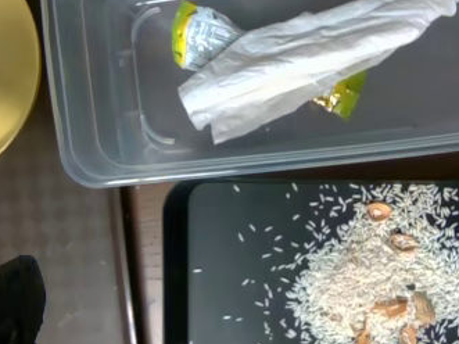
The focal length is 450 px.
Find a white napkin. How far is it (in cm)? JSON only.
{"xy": [304, 43], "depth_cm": 29.6}
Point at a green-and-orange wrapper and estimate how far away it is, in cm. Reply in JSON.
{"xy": [197, 28], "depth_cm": 30.9}
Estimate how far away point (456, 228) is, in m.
0.334
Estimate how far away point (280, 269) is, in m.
0.339
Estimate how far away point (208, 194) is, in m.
0.339
